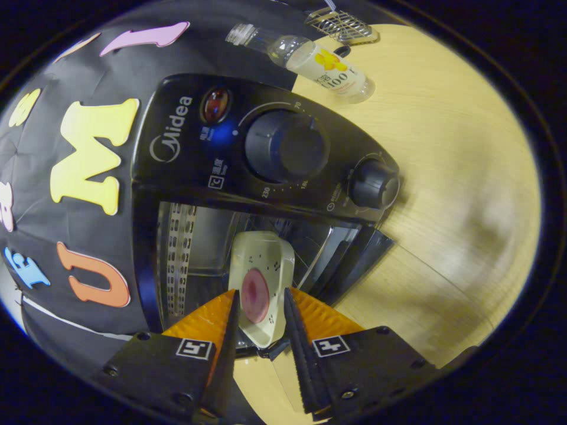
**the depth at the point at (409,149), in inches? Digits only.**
6.0

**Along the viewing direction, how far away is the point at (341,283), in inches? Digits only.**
6.7

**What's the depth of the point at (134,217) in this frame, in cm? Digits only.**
7.0

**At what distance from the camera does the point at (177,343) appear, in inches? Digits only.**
2.1

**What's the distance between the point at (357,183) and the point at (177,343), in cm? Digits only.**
13.8

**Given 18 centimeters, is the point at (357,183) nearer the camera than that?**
yes

